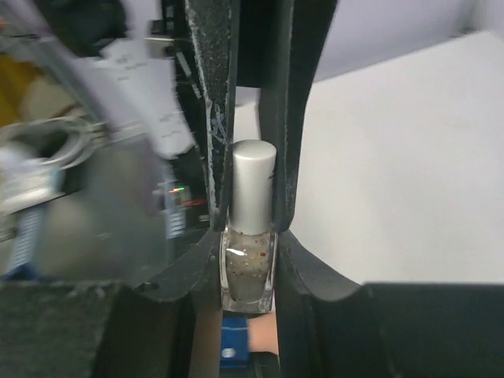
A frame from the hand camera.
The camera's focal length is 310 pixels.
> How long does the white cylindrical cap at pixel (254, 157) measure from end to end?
That's around 3.2 cm.
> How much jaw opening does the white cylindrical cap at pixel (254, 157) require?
Probably around 1.3 cm.
